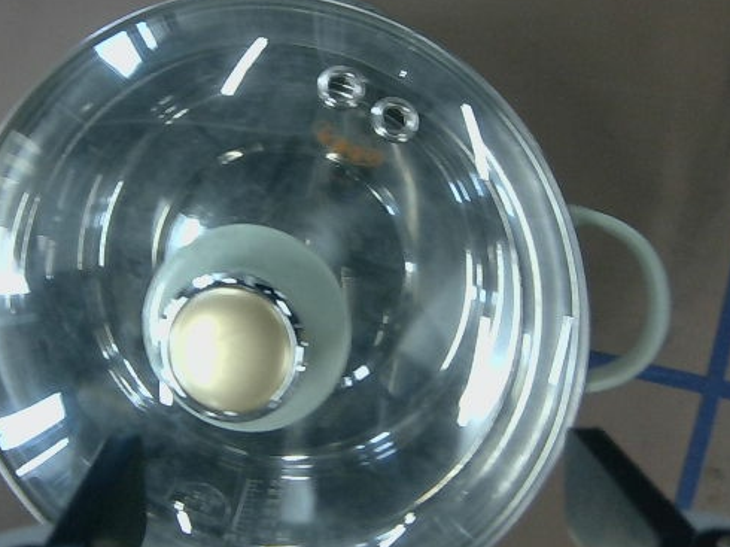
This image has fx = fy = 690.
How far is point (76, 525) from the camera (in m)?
0.111
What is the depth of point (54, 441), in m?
0.291
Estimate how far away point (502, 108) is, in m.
0.254
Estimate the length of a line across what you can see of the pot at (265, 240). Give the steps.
Physical size ≈ 24.6 cm
Opposite edges: (25, 98), (517, 516)
Size in pixels = √((517 − 25)² + (516 − 98)²) = 646 px
